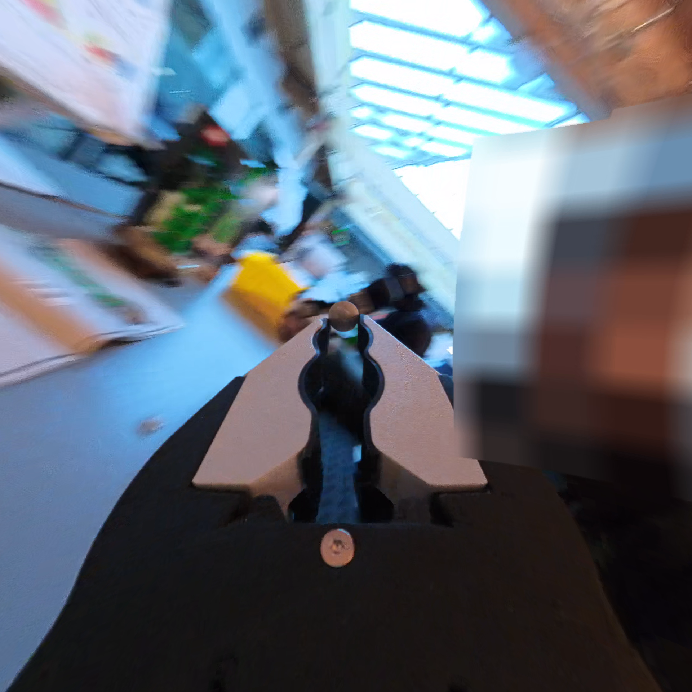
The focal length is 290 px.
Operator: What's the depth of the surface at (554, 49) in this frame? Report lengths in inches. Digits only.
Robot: 76.7
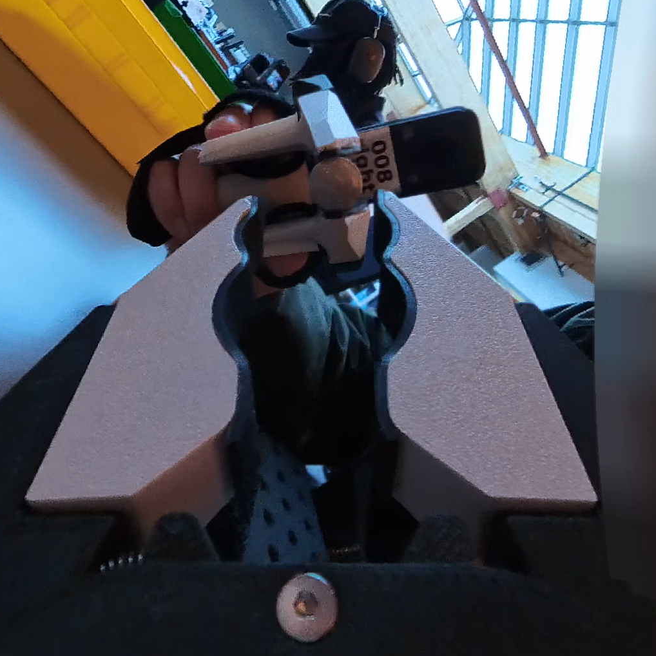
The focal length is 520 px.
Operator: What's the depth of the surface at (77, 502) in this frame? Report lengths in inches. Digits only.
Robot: 2.7
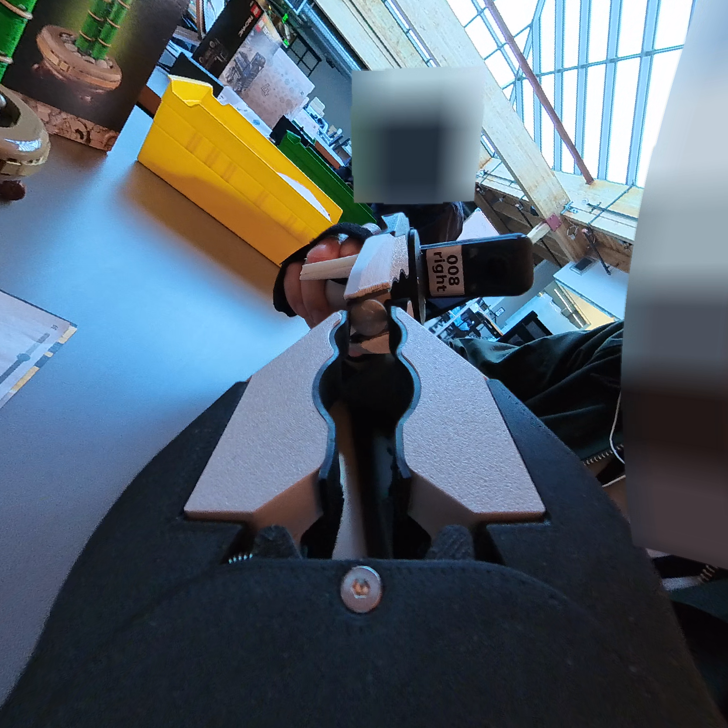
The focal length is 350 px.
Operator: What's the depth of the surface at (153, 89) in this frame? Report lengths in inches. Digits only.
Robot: 23.1
